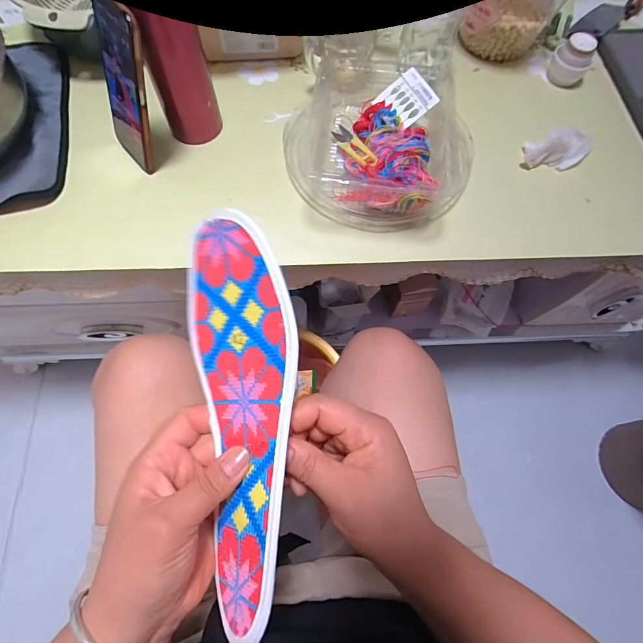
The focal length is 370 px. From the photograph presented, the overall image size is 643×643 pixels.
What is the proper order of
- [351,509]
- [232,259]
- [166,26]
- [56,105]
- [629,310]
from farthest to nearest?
[629,310], [56,105], [166,26], [232,259], [351,509]

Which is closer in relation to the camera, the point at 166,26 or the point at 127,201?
the point at 166,26

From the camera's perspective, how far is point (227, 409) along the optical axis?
0.244 metres

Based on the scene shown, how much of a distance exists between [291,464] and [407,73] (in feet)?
1.606

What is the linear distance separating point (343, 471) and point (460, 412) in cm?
106.4

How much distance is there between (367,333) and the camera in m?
0.525

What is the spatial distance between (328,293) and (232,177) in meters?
0.261

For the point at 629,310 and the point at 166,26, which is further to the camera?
the point at 629,310

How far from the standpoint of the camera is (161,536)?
0.193 m

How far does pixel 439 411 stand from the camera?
0.463m

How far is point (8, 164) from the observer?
1.491ft

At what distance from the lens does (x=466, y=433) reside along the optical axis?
1.165m

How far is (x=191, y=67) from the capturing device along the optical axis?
41.7 centimetres

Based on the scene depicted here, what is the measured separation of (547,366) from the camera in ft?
3.254

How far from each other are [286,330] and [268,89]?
0.460m

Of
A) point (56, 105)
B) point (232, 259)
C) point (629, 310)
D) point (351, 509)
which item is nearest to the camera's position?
point (351, 509)

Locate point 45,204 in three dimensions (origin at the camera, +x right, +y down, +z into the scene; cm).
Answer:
(-32.9, -14.0, 44.5)

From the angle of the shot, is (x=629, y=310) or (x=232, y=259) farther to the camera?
(x=629, y=310)

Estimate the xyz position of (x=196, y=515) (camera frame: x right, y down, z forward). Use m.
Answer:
(-0.069, 0.108, 0.207)

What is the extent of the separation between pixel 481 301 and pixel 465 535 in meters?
0.485

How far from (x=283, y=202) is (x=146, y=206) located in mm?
167

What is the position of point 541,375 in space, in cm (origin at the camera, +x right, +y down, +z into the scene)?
(59.2, 14.4, 100.1)

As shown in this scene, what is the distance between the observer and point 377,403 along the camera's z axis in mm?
450
